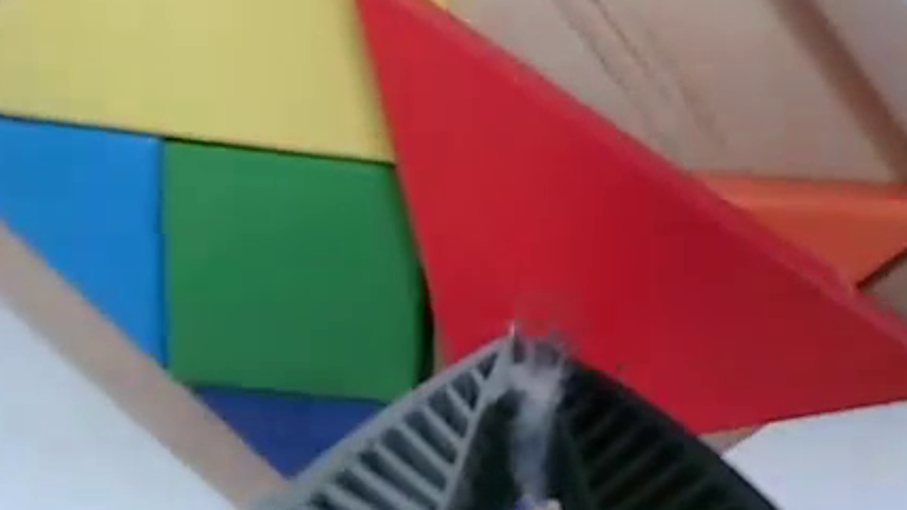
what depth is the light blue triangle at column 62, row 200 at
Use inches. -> The depth is 5.1 in.
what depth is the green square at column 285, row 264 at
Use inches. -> The depth is 5.2 in.
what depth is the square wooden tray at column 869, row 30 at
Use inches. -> The depth is 5.0 in.
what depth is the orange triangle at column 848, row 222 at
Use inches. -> The depth is 5.2 in.
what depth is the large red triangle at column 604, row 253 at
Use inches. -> The depth is 5.0 in.
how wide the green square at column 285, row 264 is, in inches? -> 1.4 in wide.
